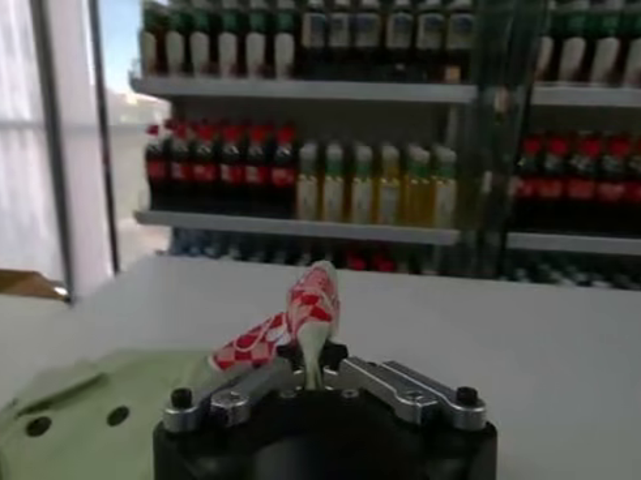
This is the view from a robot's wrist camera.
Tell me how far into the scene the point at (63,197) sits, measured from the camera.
Looking through the camera, the point at (63,197) is about 1.845 m away.
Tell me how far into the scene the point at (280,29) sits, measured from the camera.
Looking through the camera, the point at (280,29) is about 1.095 m away.
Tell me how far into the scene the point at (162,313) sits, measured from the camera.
Looking through the camera, the point at (162,313) is about 0.490 m away.
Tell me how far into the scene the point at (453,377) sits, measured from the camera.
Looking through the camera, the point at (453,377) is about 0.411 m away.
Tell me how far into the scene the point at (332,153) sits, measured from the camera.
Looking through the camera, the point at (332,153) is about 1.148 m away.
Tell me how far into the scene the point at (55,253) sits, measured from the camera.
Looking through the camera, the point at (55,253) is about 1.955 m away.
